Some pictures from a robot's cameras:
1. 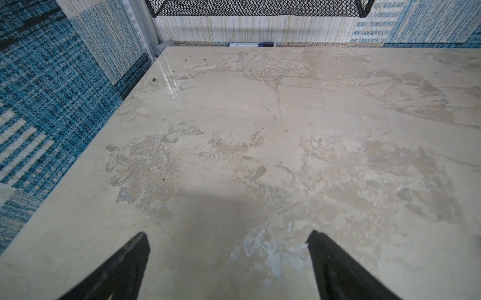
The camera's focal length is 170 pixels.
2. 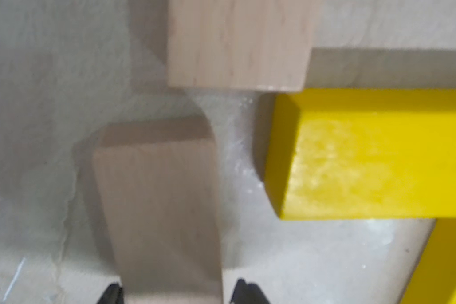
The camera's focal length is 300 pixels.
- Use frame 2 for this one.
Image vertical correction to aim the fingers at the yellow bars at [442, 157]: up
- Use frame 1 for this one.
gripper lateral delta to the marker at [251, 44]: 37 mm to the right
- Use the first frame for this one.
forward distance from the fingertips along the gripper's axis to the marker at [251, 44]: 359 mm
